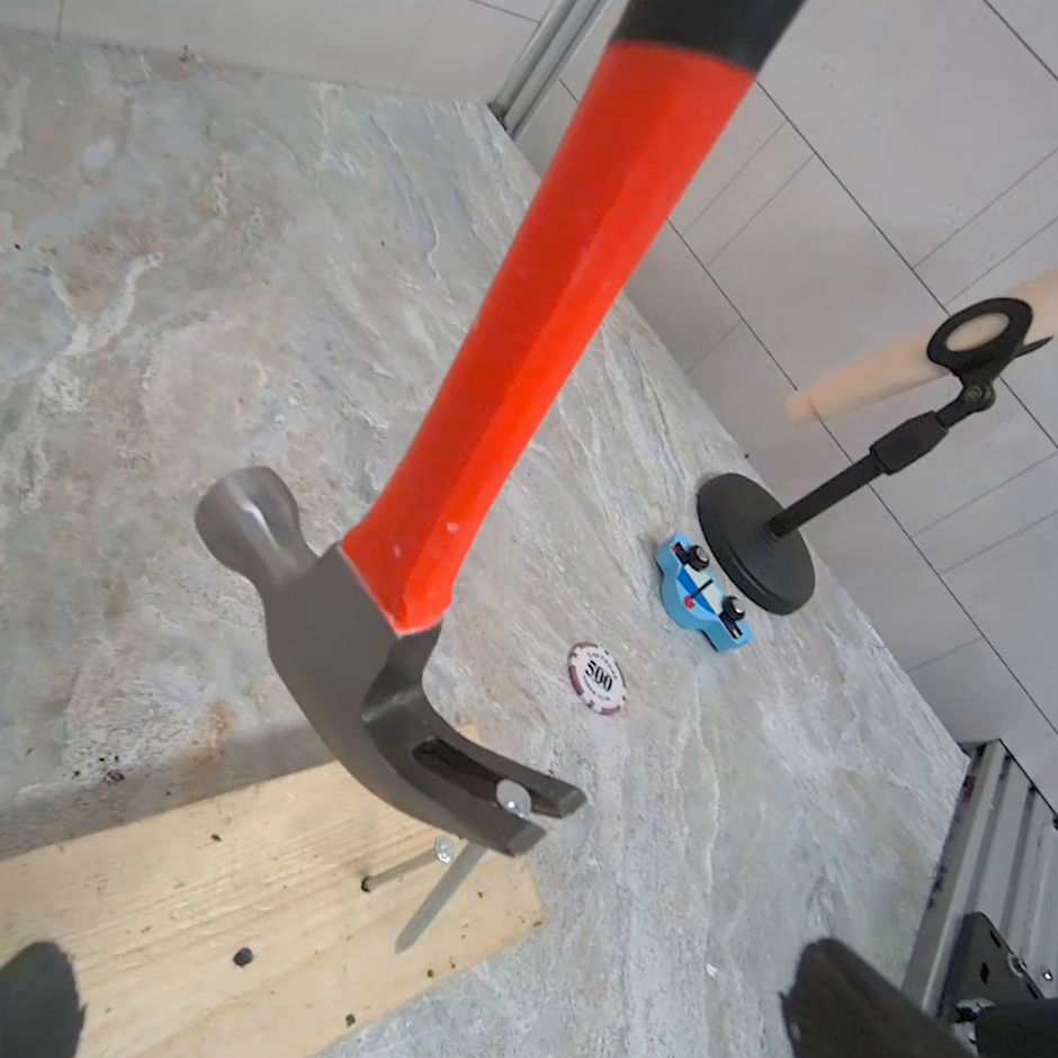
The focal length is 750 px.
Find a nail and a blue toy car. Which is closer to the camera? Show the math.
Nail: at (447, 887), depth ≈ 24.4 cm
Blue toy car: at (702, 594), depth ≈ 48.1 cm
Depths: 24.4 < 48.1
Closer to the camera: nail
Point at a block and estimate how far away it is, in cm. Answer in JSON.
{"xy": [184, 939], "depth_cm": 21.7}
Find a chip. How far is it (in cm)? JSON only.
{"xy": [598, 679], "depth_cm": 41.5}
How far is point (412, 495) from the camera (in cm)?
13.3
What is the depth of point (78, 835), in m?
0.25
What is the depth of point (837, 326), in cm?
64.1
